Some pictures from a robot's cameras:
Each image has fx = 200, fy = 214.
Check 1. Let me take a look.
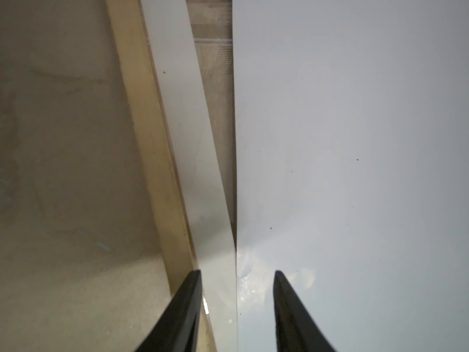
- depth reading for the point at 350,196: 15 cm
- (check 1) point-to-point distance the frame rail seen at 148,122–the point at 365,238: 18 cm
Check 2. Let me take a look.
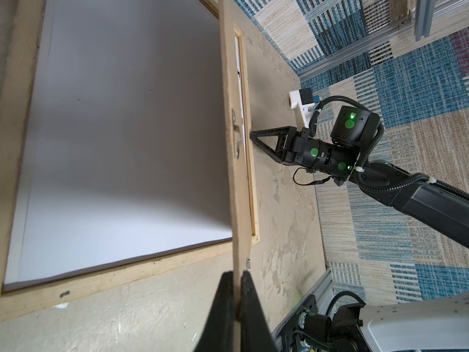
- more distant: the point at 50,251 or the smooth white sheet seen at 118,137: the smooth white sheet seen at 118,137
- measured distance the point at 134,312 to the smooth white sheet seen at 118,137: 18 cm
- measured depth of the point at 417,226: 59 cm
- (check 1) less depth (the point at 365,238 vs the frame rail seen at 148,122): the frame rail seen at 148,122
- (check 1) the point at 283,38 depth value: 13 cm
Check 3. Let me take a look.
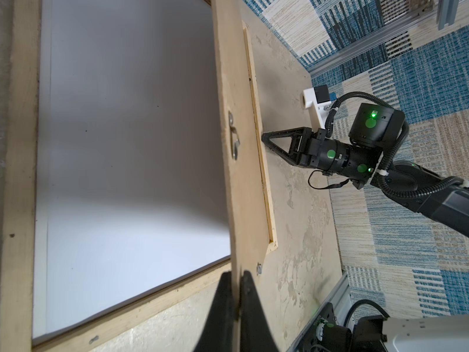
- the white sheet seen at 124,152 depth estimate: 21 cm
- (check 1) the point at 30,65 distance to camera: 10 cm
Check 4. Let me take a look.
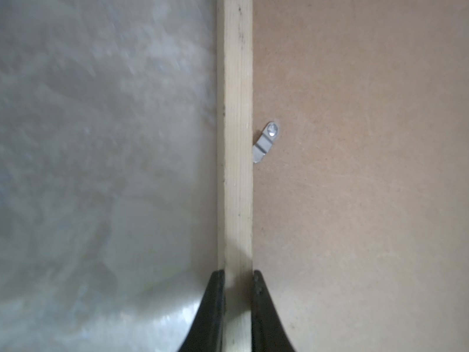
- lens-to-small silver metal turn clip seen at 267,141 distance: 11 cm
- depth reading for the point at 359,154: 12 cm
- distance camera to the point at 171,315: 11 cm
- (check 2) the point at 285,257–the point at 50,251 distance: 44 cm
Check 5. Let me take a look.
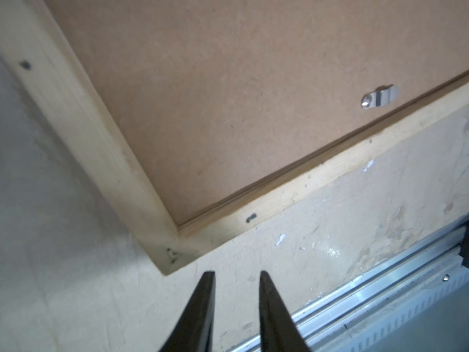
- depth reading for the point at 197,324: 7 cm
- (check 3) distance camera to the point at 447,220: 29 cm
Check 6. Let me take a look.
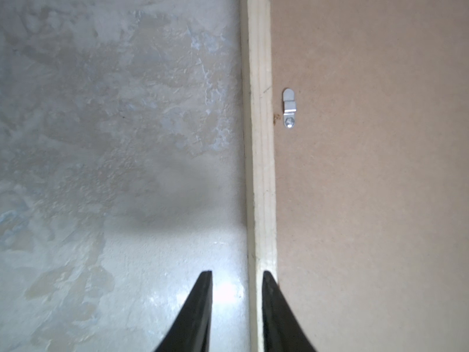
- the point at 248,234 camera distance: 14 cm
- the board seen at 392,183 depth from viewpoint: 15 cm
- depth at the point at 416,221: 16 cm
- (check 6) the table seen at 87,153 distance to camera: 12 cm
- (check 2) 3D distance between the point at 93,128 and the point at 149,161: 7 cm
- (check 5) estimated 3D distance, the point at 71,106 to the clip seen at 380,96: 15 cm
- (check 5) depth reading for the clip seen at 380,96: 11 cm
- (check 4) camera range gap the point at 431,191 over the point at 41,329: 4 cm
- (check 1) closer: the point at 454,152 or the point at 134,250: the point at 134,250
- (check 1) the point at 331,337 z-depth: 16 cm
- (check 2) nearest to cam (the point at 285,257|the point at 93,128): the point at 93,128
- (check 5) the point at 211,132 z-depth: 9 cm
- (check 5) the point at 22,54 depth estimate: 6 cm
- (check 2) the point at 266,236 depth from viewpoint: 43 cm
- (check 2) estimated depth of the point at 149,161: 25 cm
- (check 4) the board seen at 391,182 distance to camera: 13 cm
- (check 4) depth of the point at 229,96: 9 cm
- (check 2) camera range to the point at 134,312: 21 cm
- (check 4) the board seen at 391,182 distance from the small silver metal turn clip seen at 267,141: 9 cm
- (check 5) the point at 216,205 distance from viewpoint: 11 cm
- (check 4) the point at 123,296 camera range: 10 cm
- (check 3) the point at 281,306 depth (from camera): 38 cm
